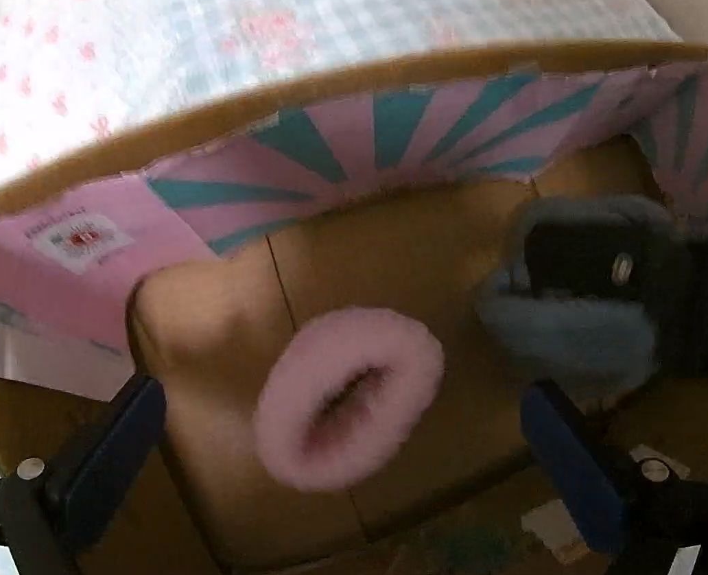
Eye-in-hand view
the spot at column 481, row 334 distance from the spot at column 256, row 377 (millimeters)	92
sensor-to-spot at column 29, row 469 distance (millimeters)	63
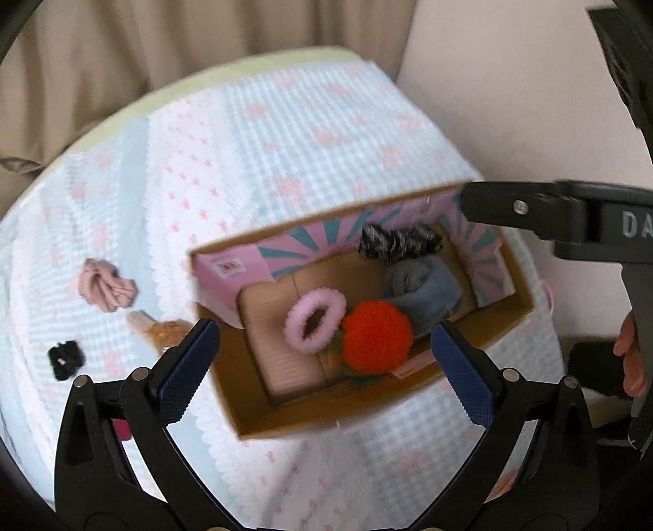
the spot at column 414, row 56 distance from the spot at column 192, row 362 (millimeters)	834
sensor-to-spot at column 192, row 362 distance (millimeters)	80
